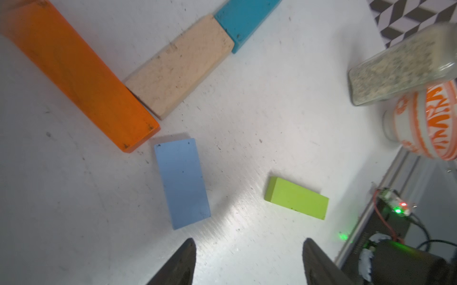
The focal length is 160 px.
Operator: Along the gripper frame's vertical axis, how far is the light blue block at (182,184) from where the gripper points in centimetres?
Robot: Up 1.2 centimeters
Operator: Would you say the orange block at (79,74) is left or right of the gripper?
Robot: Left
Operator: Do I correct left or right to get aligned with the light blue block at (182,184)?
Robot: Left
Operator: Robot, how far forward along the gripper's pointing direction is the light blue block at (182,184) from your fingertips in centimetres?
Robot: ~3.5 centimeters
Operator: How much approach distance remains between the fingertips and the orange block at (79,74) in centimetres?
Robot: ~4.1 centimeters
